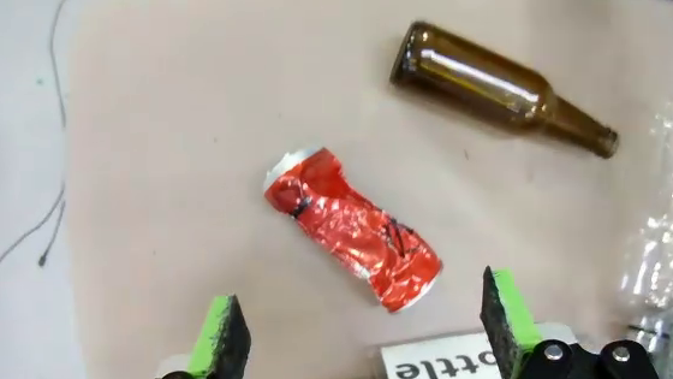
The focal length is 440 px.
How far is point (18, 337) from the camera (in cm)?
91.3
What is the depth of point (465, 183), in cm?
32.8
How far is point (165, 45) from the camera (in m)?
0.32
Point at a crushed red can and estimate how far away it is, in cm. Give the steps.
Pixel: (382, 252)
Opposite edges: (281, 160), (424, 293)
Apparent size = sqrt((424 - 281)^2 + (293 - 160)^2) = 195 px
True size ≈ 12.4 cm
Distance from the camera = focal length * true size / apparent size = 440 * 12.4 / 195 = 28.0 cm
